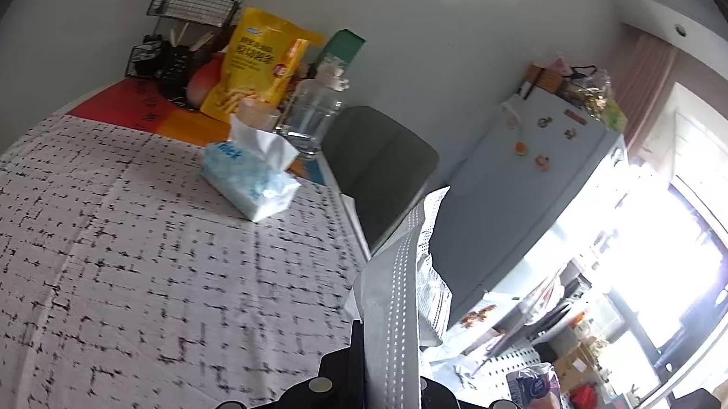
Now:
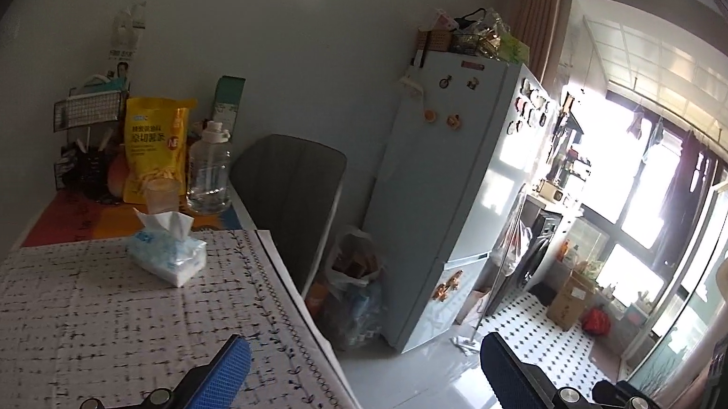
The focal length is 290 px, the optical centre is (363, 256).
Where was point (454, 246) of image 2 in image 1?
[501, 280]
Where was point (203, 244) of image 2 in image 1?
[296, 184]
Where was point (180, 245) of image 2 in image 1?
[273, 175]
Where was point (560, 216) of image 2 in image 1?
[590, 286]
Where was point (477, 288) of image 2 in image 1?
[495, 327]
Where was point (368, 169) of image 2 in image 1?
[442, 176]
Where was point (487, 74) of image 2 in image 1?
[586, 130]
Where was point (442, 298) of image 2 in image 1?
[468, 325]
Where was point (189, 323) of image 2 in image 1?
[260, 269]
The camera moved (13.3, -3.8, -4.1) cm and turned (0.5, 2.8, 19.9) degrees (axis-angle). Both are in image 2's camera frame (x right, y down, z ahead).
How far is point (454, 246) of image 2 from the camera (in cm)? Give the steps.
Match in image 1: (501, 280)
Lens distortion: too large to triangulate
Depth by eye ≈ 110.9 cm
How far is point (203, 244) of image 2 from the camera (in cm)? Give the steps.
Match in image 1: (296, 184)
Lens distortion: too large to triangulate
Depth by eye ≈ 45.8 cm
